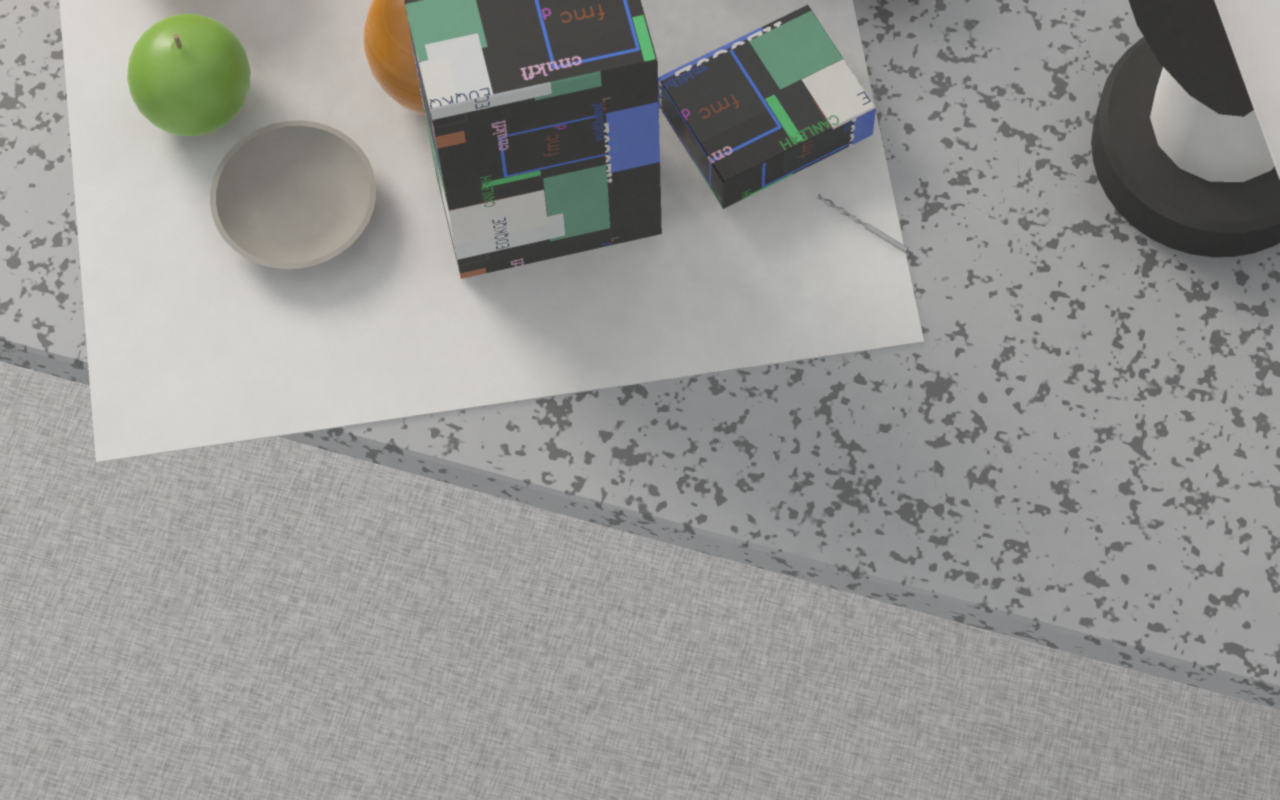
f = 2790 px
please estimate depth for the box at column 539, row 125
1.25 m
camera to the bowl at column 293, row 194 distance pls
1.39 m
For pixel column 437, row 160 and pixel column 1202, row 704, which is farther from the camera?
pixel column 1202, row 704
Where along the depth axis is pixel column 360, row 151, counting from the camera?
1.38 m
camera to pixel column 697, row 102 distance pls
1.37 m
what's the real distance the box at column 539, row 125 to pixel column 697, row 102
0.15 m
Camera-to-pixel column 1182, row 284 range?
1.36 m
